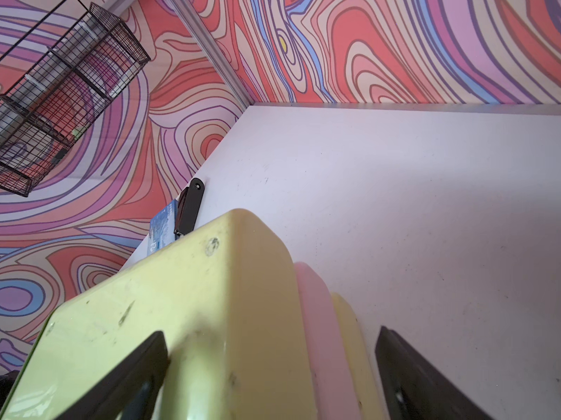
point (279,24) or point (461,293) nearer camera: point (461,293)
point (453,370) distance to camera (cm): 22
point (386,174) camera range (cm): 38
3D dist point (279,24) to point (437,188) (cm): 44
point (178,72) camera distance (cm): 67
real distance point (138,189) to point (461,293) (cm): 77
camera proximity point (138,189) vs point (437,188): point (437,188)
